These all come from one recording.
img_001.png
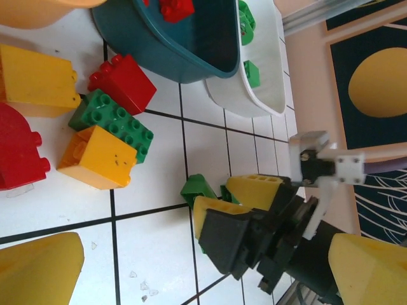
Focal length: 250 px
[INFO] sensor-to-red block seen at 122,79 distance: 7.7 inches.
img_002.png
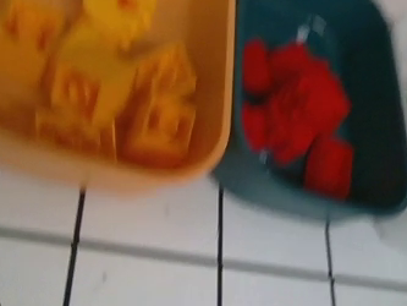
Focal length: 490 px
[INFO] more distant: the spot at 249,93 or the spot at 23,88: The spot at 249,93.
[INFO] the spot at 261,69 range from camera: 15.5 inches.
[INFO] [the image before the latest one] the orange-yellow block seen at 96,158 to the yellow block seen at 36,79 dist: 2.3 inches.
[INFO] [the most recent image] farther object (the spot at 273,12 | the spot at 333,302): The spot at 273,12.
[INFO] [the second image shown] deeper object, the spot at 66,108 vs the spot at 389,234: The spot at 389,234.
